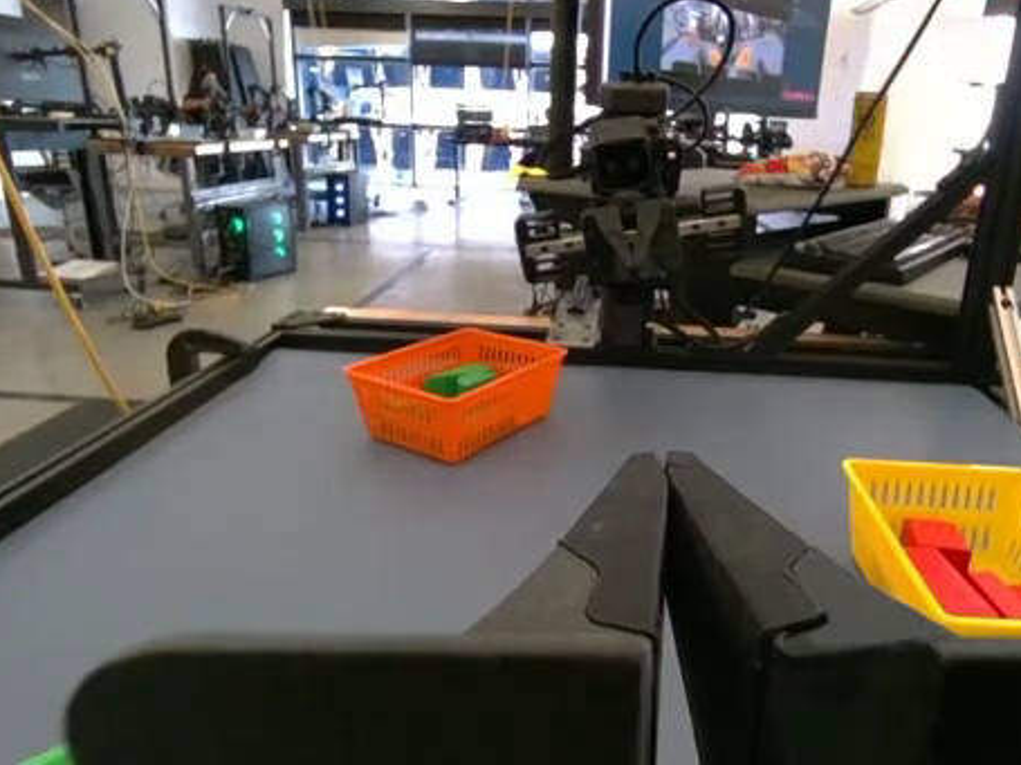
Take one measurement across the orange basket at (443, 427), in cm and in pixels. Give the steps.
Physical size ~ 16.3 cm
Edges: (366, 425), (563, 362)
Apparent size = sqrt((563 - 366)**2 + (425 - 362)**2) = 207 px
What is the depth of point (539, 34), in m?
4.37
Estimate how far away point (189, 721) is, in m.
0.04
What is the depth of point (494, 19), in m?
4.50
